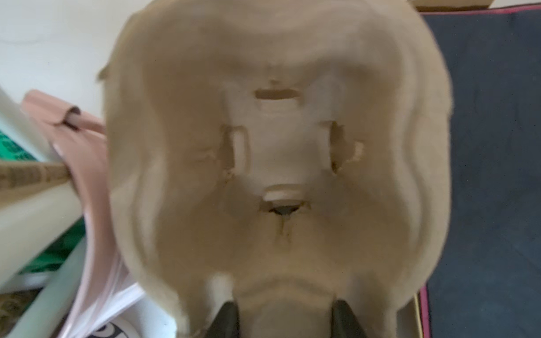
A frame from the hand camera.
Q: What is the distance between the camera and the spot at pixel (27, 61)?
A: 22.4cm.
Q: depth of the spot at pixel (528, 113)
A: 14.4cm.
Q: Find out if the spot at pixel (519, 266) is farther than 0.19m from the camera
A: Nope.
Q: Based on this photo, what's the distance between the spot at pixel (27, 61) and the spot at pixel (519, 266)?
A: 33.5cm.
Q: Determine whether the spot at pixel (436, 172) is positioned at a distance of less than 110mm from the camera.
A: Yep.
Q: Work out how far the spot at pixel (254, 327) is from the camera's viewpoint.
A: 8.9cm.
